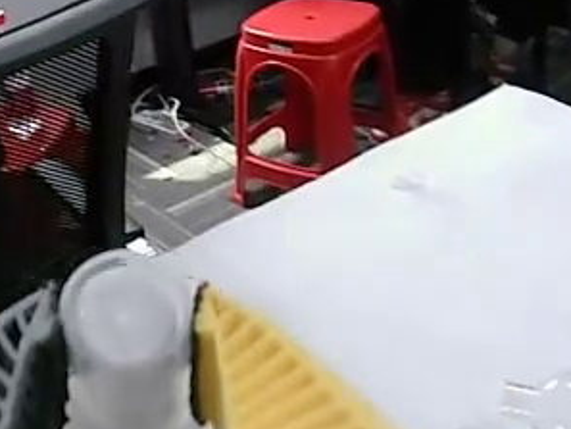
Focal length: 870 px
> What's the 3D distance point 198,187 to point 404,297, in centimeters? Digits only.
162.4
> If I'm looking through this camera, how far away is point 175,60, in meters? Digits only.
2.545
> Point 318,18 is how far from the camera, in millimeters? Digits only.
1956
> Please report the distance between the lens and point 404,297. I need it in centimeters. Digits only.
57.7
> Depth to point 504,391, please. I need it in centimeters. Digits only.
50.6
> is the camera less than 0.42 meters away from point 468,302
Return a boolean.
False
